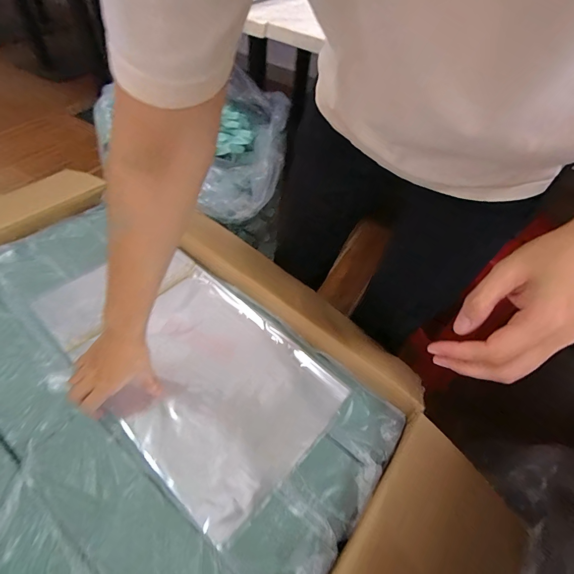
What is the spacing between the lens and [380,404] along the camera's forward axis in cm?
49.9

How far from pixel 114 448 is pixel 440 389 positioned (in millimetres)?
682

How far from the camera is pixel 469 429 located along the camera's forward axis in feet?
2.253

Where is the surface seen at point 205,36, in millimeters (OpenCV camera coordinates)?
(-47, -144, 195)

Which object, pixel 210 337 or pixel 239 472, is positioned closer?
pixel 239 472

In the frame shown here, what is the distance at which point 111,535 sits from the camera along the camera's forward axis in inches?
15.21

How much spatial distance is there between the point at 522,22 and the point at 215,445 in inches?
19.73

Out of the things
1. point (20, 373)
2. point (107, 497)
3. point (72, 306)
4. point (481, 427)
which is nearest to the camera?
point (107, 497)

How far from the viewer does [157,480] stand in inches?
16.91

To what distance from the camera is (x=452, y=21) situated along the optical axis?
15.9 cm

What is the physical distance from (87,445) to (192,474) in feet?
0.474

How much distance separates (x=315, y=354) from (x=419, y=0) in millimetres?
458

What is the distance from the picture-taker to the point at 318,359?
1.787 ft

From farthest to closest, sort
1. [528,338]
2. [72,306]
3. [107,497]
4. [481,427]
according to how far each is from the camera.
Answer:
[481,427], [72,306], [107,497], [528,338]

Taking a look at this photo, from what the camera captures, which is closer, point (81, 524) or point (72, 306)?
point (81, 524)

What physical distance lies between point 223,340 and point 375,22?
479mm

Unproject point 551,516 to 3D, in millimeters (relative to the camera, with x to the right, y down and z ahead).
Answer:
(367, 318, 471)

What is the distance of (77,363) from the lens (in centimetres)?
45.4

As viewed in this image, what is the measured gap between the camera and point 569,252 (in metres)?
0.233

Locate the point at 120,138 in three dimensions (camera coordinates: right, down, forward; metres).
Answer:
(-0.129, -0.115, 0.263)

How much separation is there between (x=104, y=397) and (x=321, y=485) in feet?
0.989

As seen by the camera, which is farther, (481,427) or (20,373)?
(481,427)

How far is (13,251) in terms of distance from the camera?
617 millimetres
